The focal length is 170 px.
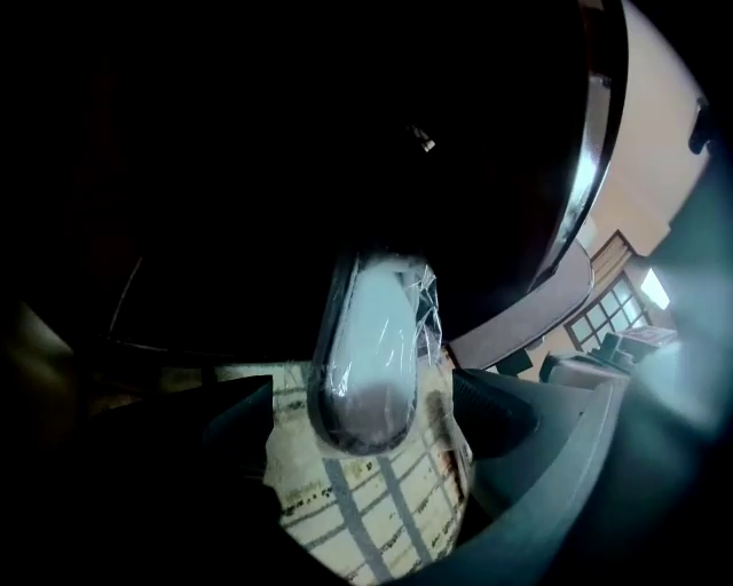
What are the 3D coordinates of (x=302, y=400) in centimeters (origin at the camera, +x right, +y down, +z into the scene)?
(-7.5, 14.3, 19.6)

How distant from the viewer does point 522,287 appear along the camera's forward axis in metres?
0.244

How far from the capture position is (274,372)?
0.634ft

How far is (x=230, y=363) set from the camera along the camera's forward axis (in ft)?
0.535

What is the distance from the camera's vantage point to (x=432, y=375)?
45.4cm

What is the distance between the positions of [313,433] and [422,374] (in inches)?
13.10

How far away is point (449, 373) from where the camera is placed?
0.537 metres

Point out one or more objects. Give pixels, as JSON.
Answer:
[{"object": "slipper", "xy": [370, 342]}]

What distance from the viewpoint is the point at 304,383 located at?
0.691 feet

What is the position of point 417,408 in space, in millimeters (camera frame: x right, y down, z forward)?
(124, 262, 329)

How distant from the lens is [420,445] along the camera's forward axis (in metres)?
0.265

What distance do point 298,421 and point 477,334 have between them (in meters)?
0.647

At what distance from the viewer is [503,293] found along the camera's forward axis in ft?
0.900
